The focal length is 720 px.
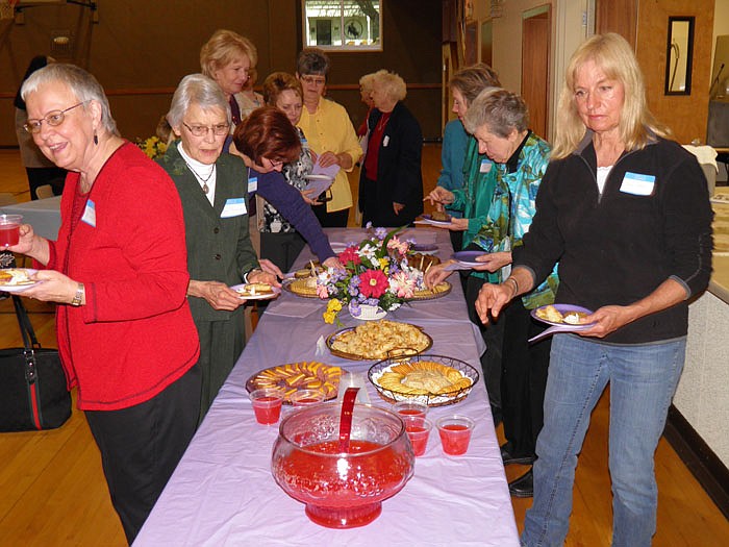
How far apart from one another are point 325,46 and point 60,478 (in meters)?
14.4

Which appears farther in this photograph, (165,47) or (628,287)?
(165,47)

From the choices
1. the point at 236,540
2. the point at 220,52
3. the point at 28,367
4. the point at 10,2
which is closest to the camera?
the point at 236,540

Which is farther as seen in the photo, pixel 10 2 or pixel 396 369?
pixel 10 2

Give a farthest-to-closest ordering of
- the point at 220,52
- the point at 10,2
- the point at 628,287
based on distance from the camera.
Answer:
1. the point at 10,2
2. the point at 220,52
3. the point at 628,287

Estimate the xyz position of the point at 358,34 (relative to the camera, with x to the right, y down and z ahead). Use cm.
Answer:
(-13, -538, 1616)

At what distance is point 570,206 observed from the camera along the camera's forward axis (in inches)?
79.0

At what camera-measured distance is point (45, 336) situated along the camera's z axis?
16.3 ft

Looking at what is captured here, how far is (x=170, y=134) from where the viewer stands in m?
3.14

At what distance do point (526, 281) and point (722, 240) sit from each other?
178 cm

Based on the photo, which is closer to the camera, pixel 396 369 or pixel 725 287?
pixel 396 369

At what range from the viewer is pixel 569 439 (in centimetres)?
213

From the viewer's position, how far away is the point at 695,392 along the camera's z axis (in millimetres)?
3123

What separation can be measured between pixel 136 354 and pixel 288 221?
176 centimetres

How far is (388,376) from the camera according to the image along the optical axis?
2012 millimetres

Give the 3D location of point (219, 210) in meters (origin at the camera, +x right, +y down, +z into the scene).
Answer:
(-0.49, -0.21, 2.43)

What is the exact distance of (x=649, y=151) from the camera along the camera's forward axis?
1850 mm

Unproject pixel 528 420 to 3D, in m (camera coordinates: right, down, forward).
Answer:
(0.68, 0.61, 2.99)

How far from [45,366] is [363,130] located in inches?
152

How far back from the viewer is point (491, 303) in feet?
6.83

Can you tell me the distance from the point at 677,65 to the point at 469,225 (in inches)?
76.3

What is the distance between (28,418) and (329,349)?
115cm

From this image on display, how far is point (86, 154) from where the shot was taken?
1.75 m
